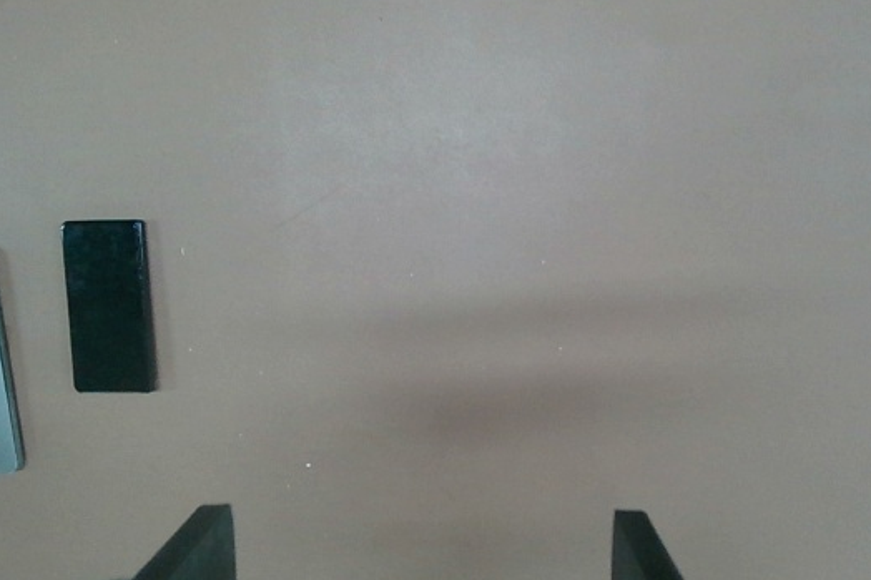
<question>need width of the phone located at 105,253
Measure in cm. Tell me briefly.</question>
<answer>The estimated width of the phone located at 105,253 is 7.7 centimeters.</answer>
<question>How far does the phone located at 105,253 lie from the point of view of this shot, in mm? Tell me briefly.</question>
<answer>The phone located at 105,253 has a depth from the camera of 573 millimeters.</answer>
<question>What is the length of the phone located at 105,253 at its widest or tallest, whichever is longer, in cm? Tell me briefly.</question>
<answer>The length of the phone located at 105,253 is about 15.6 centimeters.</answer>
